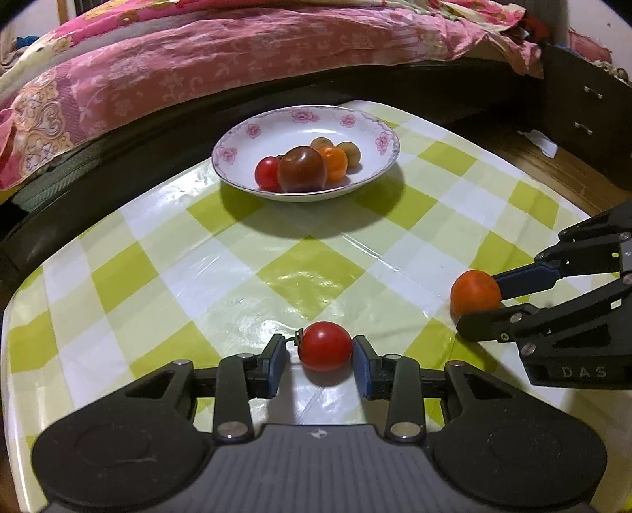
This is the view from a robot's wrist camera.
1. Estimate how far from the lens the spot at pixel (208,402) is. [inches] Roughly is fine.
Roughly 6 inches
2. Would you say the spot at pixel (91,168) sits under 20 inches away from the camera?
Yes
3. Please identify which of the spot at pixel (213,253) and the spot at pixel (499,294) is nearest the camera.
The spot at pixel (499,294)
4. Estimate how far from the lens the spot at pixel (382,404) is. [inches] Roughly is fine.
Roughly 6 inches
5. Is the spot at pixel (283,306) or the spot at pixel (164,84) the nearer one?
The spot at pixel (283,306)
